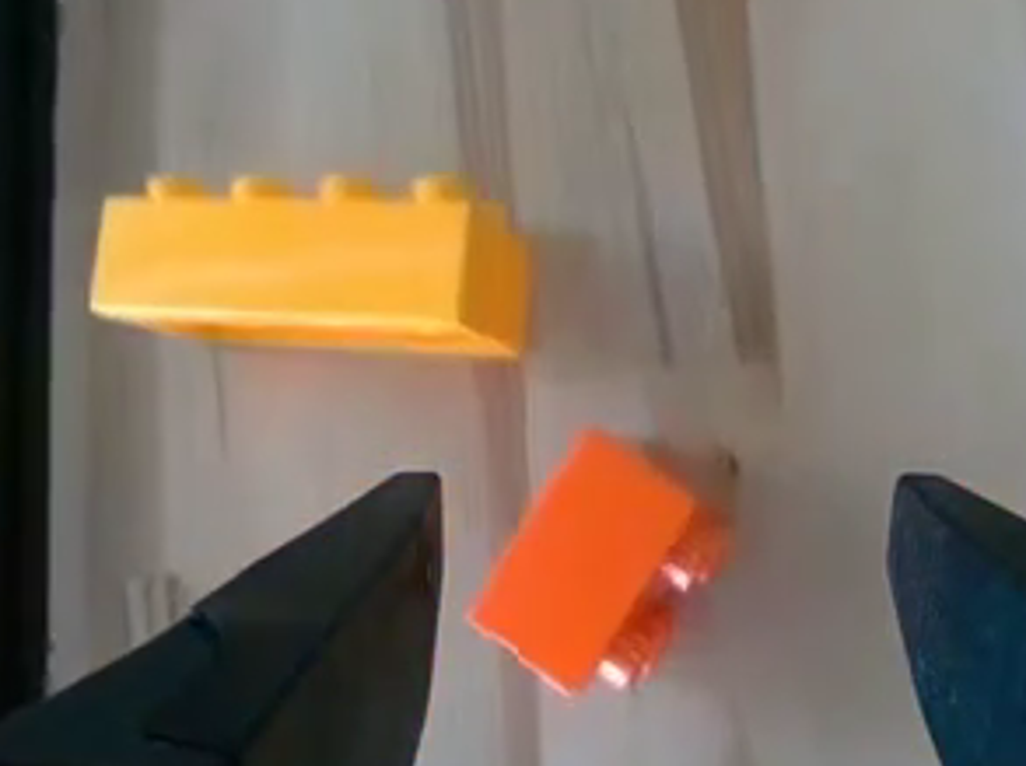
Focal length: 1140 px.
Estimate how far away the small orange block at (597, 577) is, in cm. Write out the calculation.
True size ≈ 3.2 cm
Opposite edges: (537, 673), (664, 472)
Size in pixels = √((664 - 537)² + (673 - 472)²) = 238 px
Depth = focal length · true size / size in pixels = 1140 · 3.2 / 238 = 15.3 cm
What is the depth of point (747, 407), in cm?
18.4
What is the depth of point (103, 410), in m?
0.22
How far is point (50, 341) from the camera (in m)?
0.22
